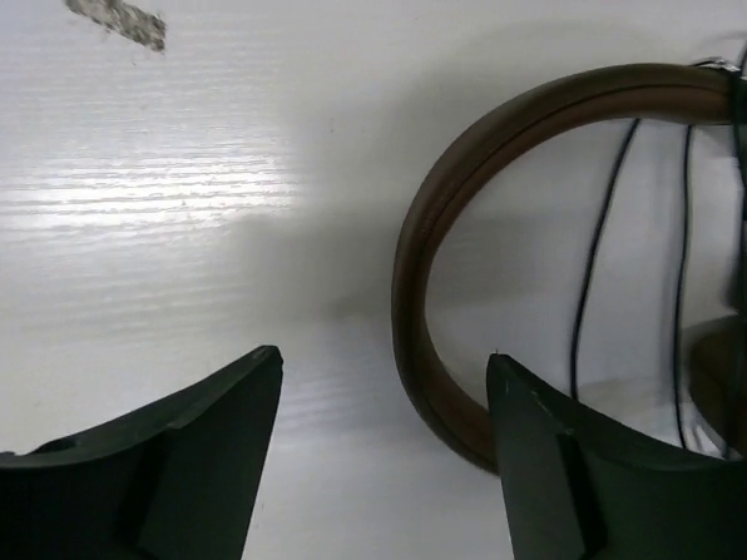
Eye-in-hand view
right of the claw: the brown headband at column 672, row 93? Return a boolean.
true
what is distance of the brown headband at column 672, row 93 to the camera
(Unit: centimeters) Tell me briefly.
The camera is 14.0 centimeters from the brown headband at column 672, row 93.
